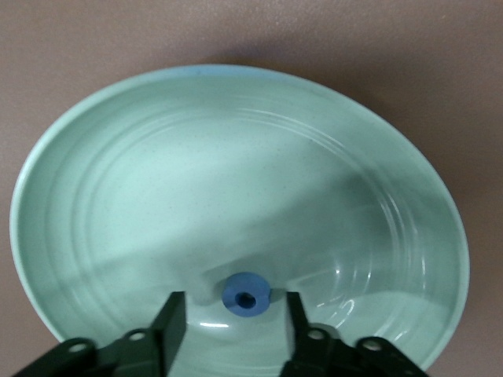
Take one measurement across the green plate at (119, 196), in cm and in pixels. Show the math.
Actual size: about 17.5 cm
Edges: (10, 221), (460, 221)
Size in the image = 460 - 10 = 450 px
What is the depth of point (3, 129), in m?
0.137
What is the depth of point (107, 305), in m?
0.164
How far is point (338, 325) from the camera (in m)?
0.160
